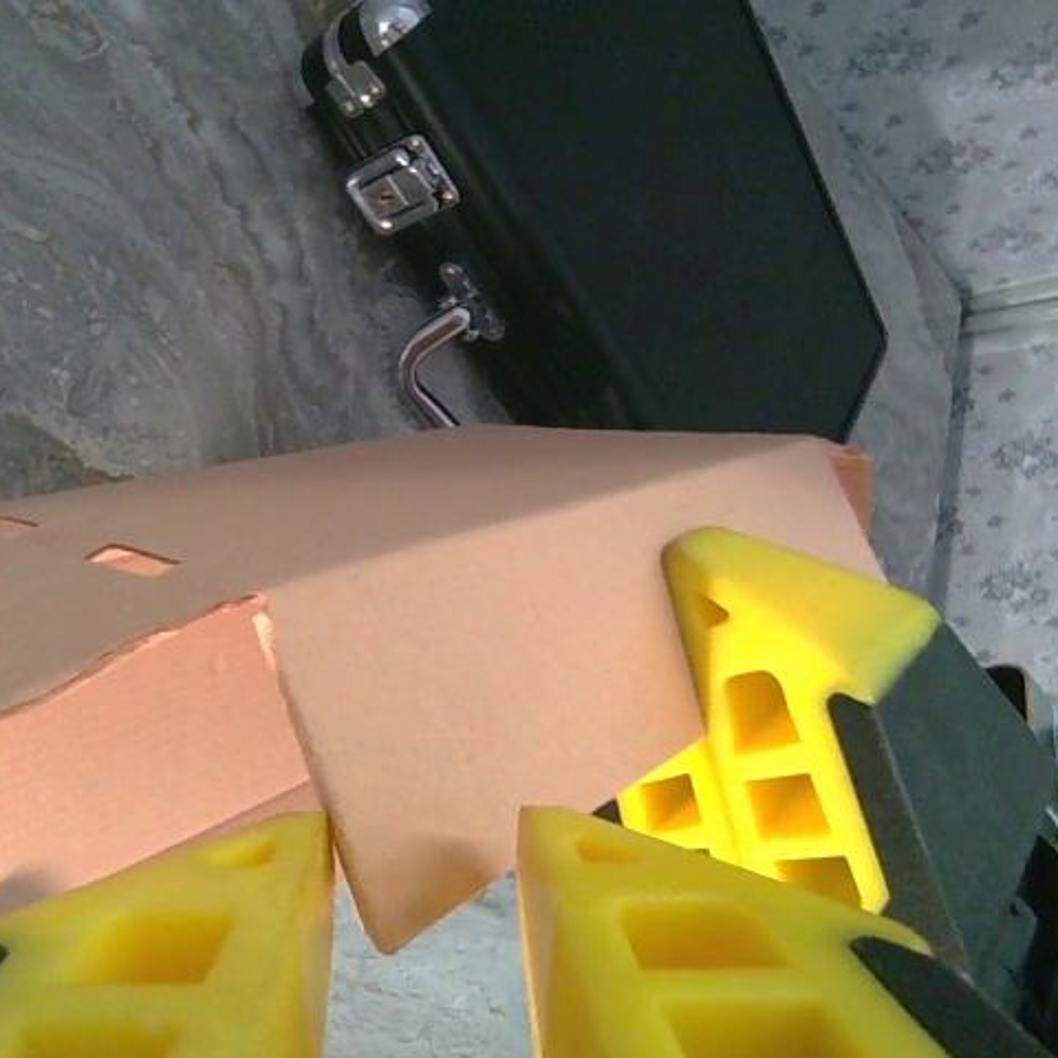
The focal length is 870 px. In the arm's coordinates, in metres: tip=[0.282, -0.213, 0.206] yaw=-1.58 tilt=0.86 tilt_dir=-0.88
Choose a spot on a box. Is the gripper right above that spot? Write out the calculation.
Box: pixel (466, 596)
Going straight down, the gripper lands at: (421, 855)
Gap right in the image ~ 0.013 m
Gap up in the image ~ 0.028 m
Image right, in the arm's axes = (cos(yaw), sin(yaw)) = (cos(-1.58), sin(-1.58)) = (-0.009, -1.000)
Image up, in the arm's axes = (-sin(yaw), cos(yaw)) = (1.000, -0.009)
Move = gap right * image right + gap up * image up = 0.013 * (-0.009, -1.000) + 0.028 * (1.000, -0.009) = (0.028, -0.013) m
New position = tip + move = (0.282, -0.213) + (0.028, -0.013) = (0.310, -0.226) m
Length of the move = sqrt(0.028**2 + (-0.013)**2) = 0.031 m
Lined up (within 0.02 m)? 0.031 >= 0.02, so no
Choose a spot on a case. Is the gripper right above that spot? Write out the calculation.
Case: pixel (620, 199)
Going straight down, the gripper lands at: (421, 855)
Gap right in the image ~ 0.201 m
Gap up in the image ~ 0.172 m
Image right, in the arm's axes = (cos(yaw), sin(yaw)) = (cos(-1.58), sin(-1.58)) = (-0.009, -1.000)
Image up, in the arm's axes = (-sin(yaw), cos(yaw)) = (1.000, -0.009)
Move = gap right * image right + gap up * image up = 0.201 * (-0.009, -1.000) + 0.172 * (1.000, -0.009) = (0.170, -0.203) m
New position = tip + move = (0.282, -0.213) + (0.170, -0.203) = (0.452, -0.416) m
Length of the move = sqrt(0.170**2 + (-0.203)**2) = 0.265 m
Lined up (within 0.02 m)? 0.265 >= 0.02, so no
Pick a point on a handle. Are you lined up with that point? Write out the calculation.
Handle: pixel (426, 344)
Going straight down, the gripper lands at: (421, 855)
Gap right in the image ~ 0.148 m
Gap up in the image ~ 0.117 m
Image right, in the arm's axes = (cos(yaw), sin(yaw)) = (cos(-1.58), sin(-1.58)) = (-0.009, -1.000)
Image up, in the arm's axes = (-sin(yaw), cos(yaw)) = (1.000, -0.009)
Move = gap right * image right + gap up * image up = 0.148 * (-0.009, -1.000) + 0.117 * (1.000, -0.009) = (0.116, -0.149) m
New position = tip + move = (0.282, -0.213) + (0.116, -0.149) = (0.398, -0.362) m
Length of the move = sqrt(0.116**2 + (-0.149)**2) = 0.189 m
Lined up (within 0.02 m)? 0.189 >= 0.02, so no
